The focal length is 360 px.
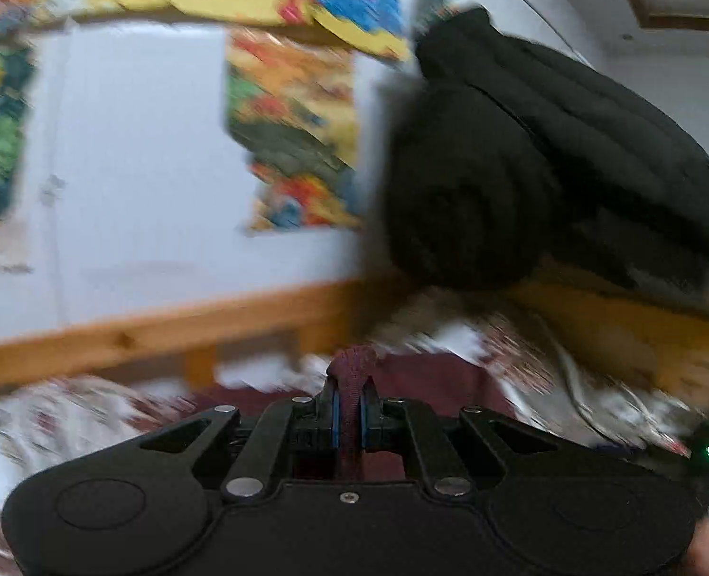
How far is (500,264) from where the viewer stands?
442 millimetres

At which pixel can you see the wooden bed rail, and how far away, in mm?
[155,332], 427 mm

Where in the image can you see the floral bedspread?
(61,413)

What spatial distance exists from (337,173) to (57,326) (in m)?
0.54

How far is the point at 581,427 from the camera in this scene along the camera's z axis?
0.40 metres

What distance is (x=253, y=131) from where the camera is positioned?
527 millimetres

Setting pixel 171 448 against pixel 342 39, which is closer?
pixel 171 448

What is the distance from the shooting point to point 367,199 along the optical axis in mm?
688

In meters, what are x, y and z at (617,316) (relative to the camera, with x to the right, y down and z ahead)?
(0.439, 0.043, 0.477)

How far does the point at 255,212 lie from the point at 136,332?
0.27 m

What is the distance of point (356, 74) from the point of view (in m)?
0.62

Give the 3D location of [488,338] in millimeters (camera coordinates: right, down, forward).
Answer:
(204, 75, 515)

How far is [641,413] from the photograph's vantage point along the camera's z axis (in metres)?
0.36

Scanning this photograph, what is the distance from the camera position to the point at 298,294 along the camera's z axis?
55.1 centimetres

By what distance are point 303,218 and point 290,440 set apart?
1.827 feet

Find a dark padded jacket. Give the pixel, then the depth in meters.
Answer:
(511,161), 0.380 meters

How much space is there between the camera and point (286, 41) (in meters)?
0.53

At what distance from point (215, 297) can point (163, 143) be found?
0.844 feet

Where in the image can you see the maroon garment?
(353,376)

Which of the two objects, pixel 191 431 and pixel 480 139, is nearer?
pixel 191 431

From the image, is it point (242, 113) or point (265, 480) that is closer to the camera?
point (265, 480)
